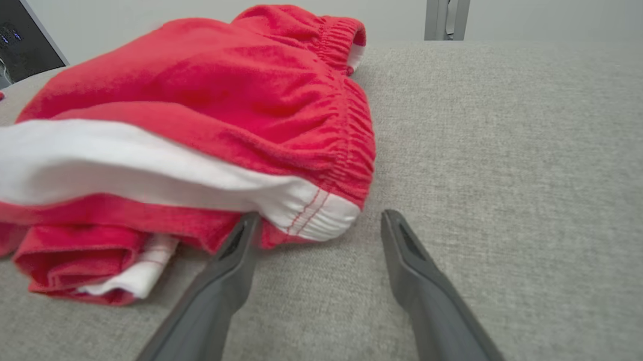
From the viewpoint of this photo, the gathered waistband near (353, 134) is 0.102 metres away.
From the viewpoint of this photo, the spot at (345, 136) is 0.100 metres away.
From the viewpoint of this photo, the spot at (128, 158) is 0.080 metres away.
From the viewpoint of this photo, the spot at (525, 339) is 0.082 metres away.
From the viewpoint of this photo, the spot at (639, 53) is 0.200 metres away.
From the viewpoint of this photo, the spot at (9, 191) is 0.083 metres away.
